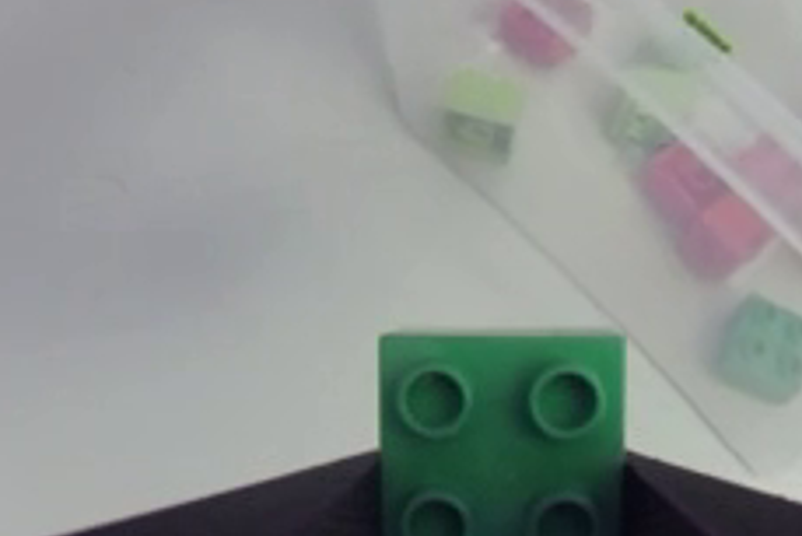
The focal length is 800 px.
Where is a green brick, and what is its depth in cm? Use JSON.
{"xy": [509, 450], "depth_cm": 9.8}
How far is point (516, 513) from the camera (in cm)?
9.7
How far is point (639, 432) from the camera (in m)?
0.30
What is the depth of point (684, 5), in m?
0.36
